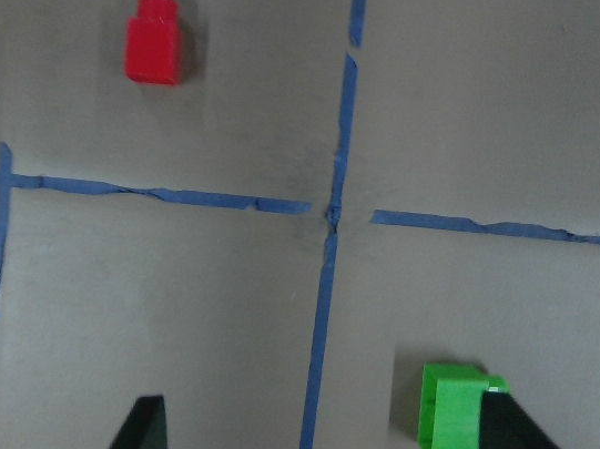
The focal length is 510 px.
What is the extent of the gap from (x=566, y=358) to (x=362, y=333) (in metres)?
0.161

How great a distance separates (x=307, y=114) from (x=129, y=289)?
0.601 feet

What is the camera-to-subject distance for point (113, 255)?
372 millimetres

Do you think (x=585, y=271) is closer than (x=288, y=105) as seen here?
No

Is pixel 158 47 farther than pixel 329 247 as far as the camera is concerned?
No

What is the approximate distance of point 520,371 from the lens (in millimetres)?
401

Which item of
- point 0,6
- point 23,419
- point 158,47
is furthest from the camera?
point 23,419

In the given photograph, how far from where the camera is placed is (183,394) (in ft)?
1.268

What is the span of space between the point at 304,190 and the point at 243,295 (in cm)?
9.0

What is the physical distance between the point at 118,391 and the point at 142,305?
69mm

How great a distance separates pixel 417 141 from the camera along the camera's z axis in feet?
1.235

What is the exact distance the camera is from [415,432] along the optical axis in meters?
0.401

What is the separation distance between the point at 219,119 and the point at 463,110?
6.98 inches

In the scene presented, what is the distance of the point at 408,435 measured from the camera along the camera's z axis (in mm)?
401

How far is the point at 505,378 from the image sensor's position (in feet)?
1.314

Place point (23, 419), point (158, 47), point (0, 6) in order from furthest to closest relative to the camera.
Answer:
point (23, 419)
point (0, 6)
point (158, 47)

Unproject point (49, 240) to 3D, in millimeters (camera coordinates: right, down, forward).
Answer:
(-182, 11, 368)

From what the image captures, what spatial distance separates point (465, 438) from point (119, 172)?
0.310 meters

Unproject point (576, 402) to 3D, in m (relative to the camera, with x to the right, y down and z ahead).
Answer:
(0.215, 0.139, 0.406)

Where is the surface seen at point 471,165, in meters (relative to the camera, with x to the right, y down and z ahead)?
(0.127, -0.043, 0.381)

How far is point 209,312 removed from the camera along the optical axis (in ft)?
1.249

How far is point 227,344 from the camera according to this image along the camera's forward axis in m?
0.384
